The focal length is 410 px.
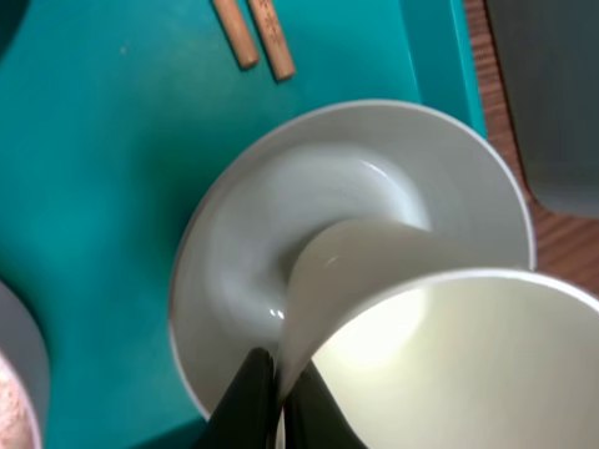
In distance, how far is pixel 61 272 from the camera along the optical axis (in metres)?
0.148

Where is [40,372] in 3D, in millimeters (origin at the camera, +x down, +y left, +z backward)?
(48, 84, -126)

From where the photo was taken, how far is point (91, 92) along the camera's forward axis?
13.9cm

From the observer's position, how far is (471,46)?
6.84 inches

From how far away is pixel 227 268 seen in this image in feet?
0.512

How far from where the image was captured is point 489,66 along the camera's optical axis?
0.178 metres

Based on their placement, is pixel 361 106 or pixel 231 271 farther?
pixel 231 271

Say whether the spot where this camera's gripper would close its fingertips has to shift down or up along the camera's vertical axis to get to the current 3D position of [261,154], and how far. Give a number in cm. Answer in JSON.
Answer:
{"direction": "up", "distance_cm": 5.7}

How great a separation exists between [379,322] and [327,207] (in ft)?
0.160

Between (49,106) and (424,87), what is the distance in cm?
14.3

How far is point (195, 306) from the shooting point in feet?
0.454

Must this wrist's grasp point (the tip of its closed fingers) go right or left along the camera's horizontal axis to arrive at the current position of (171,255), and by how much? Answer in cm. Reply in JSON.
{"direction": "left", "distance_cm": 4.5}

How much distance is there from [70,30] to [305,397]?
13.9 centimetres

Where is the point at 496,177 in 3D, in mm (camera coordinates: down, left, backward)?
(-15, -63, -134)

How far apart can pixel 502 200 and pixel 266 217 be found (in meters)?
0.083

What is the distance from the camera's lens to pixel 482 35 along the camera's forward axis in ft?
0.571

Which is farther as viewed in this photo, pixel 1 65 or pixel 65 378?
pixel 65 378

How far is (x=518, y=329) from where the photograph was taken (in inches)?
4.44

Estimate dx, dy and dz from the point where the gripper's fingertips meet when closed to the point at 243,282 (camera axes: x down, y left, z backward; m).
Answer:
(-0.011, 0.016, -0.065)

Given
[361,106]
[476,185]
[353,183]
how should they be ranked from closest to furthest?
[361,106], [476,185], [353,183]

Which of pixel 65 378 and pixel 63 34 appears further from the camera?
pixel 65 378

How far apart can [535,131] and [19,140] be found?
203 millimetres

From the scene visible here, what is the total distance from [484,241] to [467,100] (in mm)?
55

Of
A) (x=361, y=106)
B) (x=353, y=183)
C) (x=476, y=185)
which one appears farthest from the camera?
(x=353, y=183)

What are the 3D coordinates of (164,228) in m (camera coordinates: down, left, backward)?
(0.002, 0.052, -0.154)

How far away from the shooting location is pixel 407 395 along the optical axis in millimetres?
134

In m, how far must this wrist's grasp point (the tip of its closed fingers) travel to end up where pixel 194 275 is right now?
0.058
